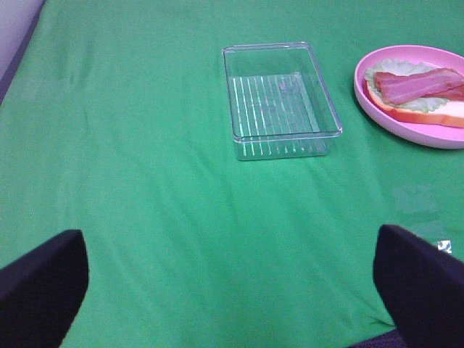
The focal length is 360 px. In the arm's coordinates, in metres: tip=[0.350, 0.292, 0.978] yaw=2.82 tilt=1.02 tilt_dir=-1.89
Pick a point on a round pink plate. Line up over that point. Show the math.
Round pink plate: at (433, 135)
Where the gripper would land: below the image
Gap right in the image ≈ 0.258 m
Gap up in the image ≈ 0.250 m
Image right, in the arm's axes = (cos(yaw), sin(yaw)) = (cos(2.82), sin(2.82)) = (-0.949, 0.316)
Image up, in the arm's axes = (-sin(yaw), cos(yaw)) = (-0.316, -0.949)
Move = gap right * image right + gap up * image up = 0.258 * (-0.949, 0.316) + 0.250 * (-0.316, -0.949) = (-0.324, -0.156) m
Goal = tip + move = (0.350, 0.292) + (-0.324, -0.156) = (0.026, 0.136) m
Distance to move = sqrt((-0.324)^2 + (-0.156)^2) = 0.360 m
Already lined up (within 0.02 m)? 0.360 >= 0.02, so no
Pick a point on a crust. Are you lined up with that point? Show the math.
Crust: at (403, 115)
Where the gripper would land: below the image
Gap right in the image ≈ 0.238 m
Gap up in the image ≈ 0.295 m
Image right, in the arm's axes = (cos(yaw), sin(yaw)) = (cos(2.82), sin(2.82)) = (-0.949, 0.316)
Image up, in the arm's axes = (-sin(yaw), cos(yaw)) = (-0.316, -0.949)
Move = gap right * image right + gap up * image up = 0.238 * (-0.949, 0.316) + 0.295 * (-0.316, -0.949) = (-0.319, -0.205) m
Goal = tip + move = (0.350, 0.292) + (-0.319, -0.205) = (0.031, 0.087) m
Distance to move = sqrt((-0.319)^2 + (-0.205)^2) = 0.379 m
Lined up (within 0.02 m)? 0.379 >= 0.02, so no
